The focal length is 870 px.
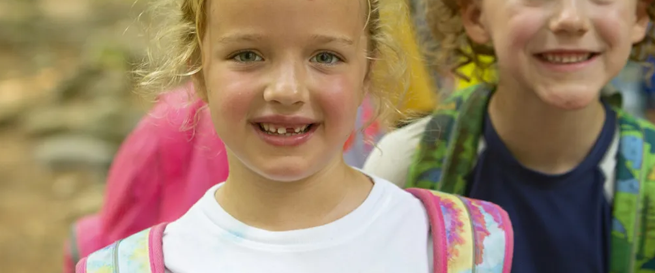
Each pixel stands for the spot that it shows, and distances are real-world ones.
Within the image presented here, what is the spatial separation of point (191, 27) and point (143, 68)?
259 millimetres

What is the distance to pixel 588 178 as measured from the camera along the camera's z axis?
1.53 metres

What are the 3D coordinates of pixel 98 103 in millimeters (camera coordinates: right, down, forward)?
(-1760, -252, 6793)

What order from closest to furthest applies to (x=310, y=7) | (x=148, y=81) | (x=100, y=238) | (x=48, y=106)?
(x=310, y=7)
(x=148, y=81)
(x=100, y=238)
(x=48, y=106)

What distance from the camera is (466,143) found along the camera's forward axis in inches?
62.7

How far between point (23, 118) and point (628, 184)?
5899mm

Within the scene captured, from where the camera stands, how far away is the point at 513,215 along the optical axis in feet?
5.09

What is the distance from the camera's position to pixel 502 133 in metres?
1.61

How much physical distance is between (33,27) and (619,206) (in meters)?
8.10

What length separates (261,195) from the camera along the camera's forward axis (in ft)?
4.14

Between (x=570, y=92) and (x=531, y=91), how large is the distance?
13 cm

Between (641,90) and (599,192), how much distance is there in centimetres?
117

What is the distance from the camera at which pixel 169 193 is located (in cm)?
185

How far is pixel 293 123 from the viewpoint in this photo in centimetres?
119

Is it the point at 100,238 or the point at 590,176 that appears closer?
the point at 590,176

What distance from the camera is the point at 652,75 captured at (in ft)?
7.34

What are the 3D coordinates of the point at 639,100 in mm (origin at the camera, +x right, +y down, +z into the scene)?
(931, -107, 2574)

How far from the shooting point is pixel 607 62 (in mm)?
1466

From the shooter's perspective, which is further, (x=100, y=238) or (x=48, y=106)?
(x=48, y=106)

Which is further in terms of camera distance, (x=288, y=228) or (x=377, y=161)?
(x=377, y=161)

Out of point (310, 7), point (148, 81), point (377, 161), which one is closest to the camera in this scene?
point (310, 7)

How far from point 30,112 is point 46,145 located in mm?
772

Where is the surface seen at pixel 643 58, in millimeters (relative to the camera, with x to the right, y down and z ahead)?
(667, -164, 1816)
